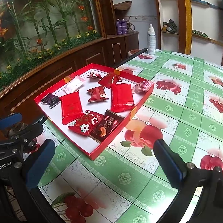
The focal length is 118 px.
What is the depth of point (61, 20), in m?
0.86
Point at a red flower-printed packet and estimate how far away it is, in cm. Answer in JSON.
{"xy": [86, 124], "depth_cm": 24.3}
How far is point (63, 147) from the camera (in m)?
0.24
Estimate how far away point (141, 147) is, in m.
0.21
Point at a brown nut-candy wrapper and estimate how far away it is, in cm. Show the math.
Position in the image: (106, 128)
Opposite edges: (97, 139), (115, 113)
Size in the image = √((115 − 97)² + (139 − 113)²) = 32 px
Physical size ≈ 7.0 cm
Distance from the camera = focal length × physical size / size in the image = 118 × 7.0 / 32 = 25.8 cm
